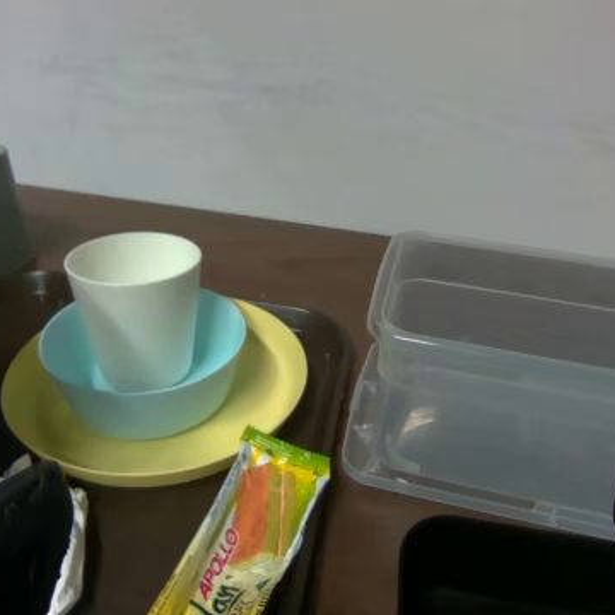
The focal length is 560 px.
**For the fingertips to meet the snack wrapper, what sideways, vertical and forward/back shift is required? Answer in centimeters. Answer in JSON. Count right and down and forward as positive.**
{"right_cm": -4.1, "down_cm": 13.3, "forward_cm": 11.1}

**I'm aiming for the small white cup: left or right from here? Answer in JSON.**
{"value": "left"}

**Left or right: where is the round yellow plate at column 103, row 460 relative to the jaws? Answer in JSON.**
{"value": "left"}

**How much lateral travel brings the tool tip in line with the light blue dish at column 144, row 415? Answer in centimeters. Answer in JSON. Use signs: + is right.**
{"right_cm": -10.2}

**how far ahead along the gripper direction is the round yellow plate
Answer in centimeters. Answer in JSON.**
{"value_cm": 16.7}

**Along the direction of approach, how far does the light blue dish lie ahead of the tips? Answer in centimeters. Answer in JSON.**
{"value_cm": 17.3}

